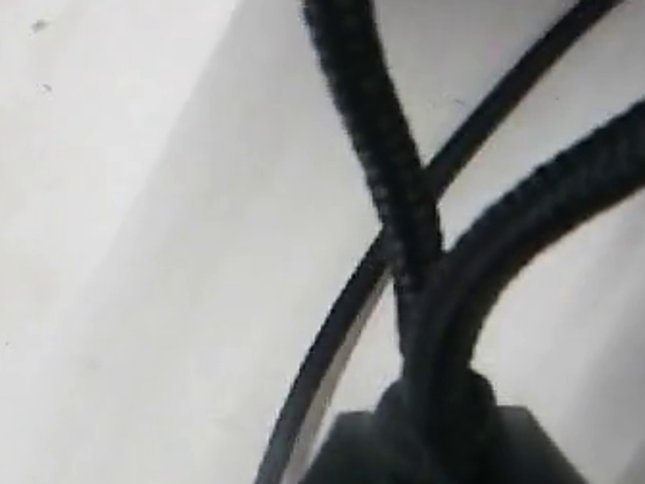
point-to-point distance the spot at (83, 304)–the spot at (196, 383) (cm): 5
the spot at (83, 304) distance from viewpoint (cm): 31
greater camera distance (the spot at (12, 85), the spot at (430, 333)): spot at (12, 85)
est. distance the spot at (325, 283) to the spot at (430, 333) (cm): 17
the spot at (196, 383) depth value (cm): 29
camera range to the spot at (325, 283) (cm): 27
